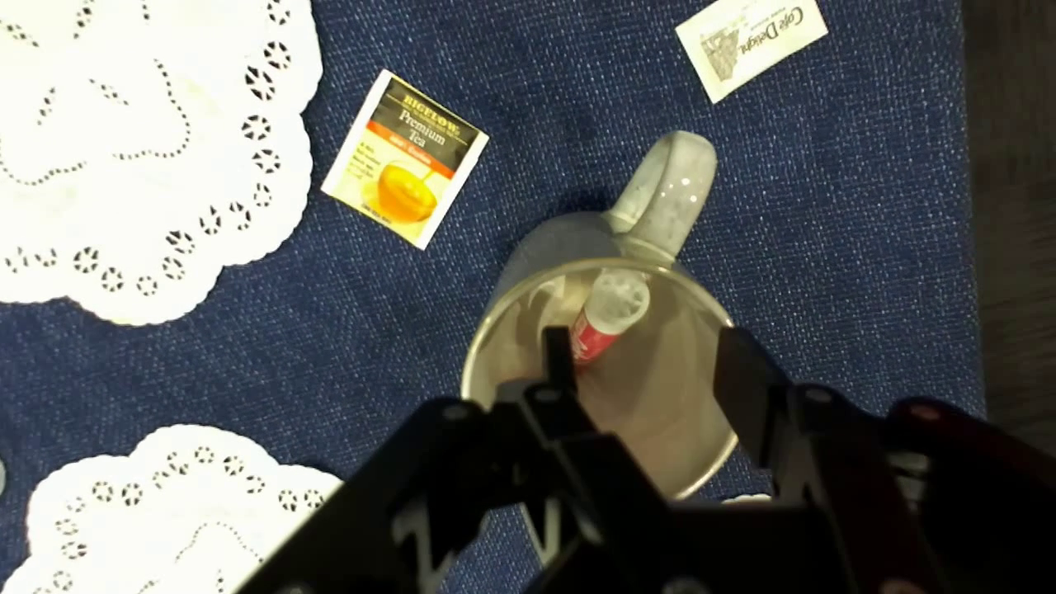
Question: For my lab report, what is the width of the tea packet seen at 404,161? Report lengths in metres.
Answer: About 0.057 m.

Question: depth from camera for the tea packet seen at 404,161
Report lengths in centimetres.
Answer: Close to 28.4 cm.

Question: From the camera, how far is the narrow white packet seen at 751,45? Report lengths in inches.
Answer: 10.6 in from the camera.

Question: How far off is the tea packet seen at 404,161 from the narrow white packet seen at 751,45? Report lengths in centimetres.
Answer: That's roughly 16.5 cm.

